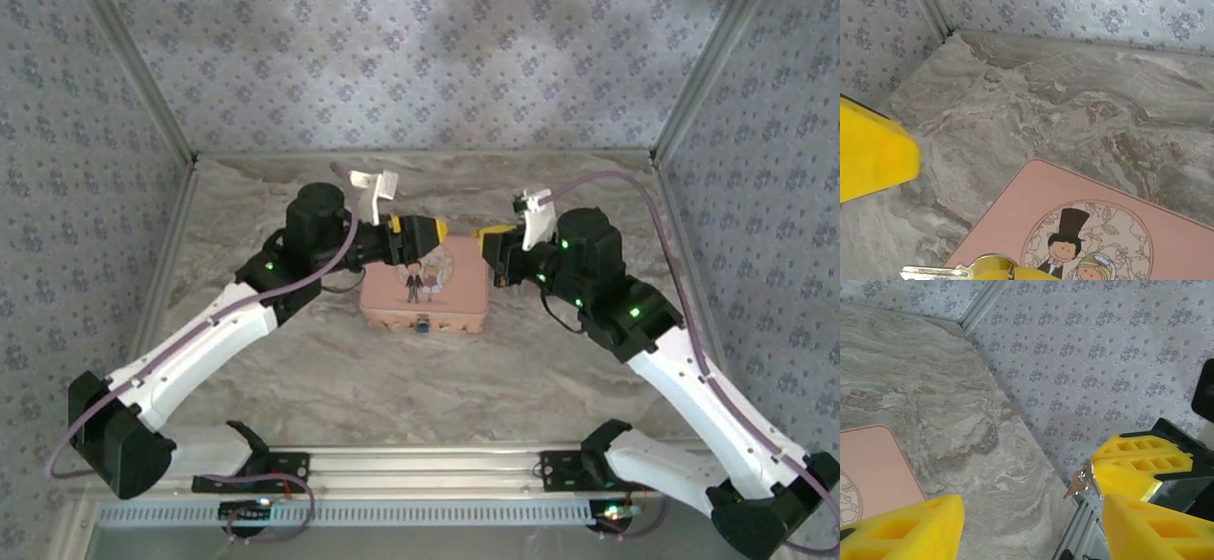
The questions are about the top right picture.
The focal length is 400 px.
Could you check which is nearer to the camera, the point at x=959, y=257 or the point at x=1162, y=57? point at x=959, y=257
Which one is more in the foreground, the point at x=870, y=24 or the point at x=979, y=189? point at x=979, y=189
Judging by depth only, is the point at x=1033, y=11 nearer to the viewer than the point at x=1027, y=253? nope
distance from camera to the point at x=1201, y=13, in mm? 554
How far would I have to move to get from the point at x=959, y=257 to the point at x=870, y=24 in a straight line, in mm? 585
